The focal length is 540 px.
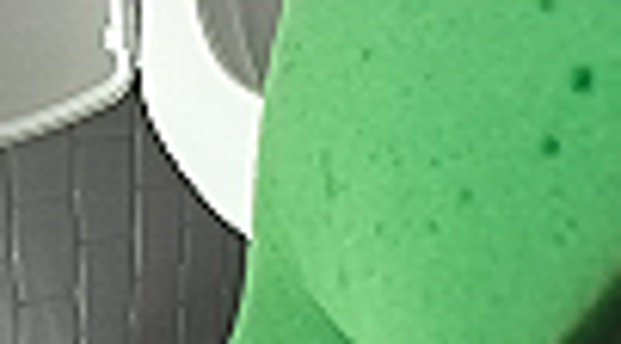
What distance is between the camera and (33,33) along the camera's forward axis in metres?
0.426

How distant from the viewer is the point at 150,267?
88.5 centimetres

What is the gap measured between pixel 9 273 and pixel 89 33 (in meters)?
0.475

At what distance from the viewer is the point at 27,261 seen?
2.516ft

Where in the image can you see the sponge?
(513, 162)

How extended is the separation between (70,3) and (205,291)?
643 mm

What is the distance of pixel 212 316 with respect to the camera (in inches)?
39.34

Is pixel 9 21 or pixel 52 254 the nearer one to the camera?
pixel 9 21

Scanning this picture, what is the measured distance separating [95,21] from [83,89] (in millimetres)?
53

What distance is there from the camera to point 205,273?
95.7 cm

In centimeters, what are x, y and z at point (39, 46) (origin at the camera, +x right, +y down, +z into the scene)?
(-20.5, -9.6, 42.5)

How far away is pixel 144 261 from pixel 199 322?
0.603 ft

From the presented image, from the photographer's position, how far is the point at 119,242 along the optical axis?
83.7 centimetres

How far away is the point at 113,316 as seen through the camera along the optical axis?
880mm

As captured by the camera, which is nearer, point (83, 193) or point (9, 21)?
point (9, 21)

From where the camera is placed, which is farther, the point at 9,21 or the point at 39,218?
the point at 39,218

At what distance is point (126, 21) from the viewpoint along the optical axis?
40.7cm

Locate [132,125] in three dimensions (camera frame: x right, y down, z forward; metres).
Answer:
(-0.250, -0.065, 0.780)
